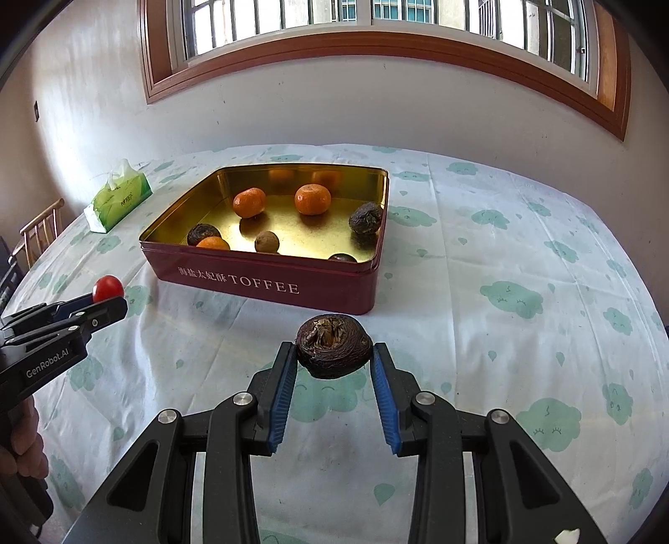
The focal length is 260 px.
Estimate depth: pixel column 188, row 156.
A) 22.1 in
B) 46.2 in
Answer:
A
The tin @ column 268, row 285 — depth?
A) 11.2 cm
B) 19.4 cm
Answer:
B
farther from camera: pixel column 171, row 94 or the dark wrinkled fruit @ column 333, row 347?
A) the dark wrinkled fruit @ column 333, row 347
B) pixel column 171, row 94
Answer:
B
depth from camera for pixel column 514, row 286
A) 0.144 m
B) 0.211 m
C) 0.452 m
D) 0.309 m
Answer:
B
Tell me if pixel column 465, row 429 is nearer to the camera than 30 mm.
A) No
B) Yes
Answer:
A
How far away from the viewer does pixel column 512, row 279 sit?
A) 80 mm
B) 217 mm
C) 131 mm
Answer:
B
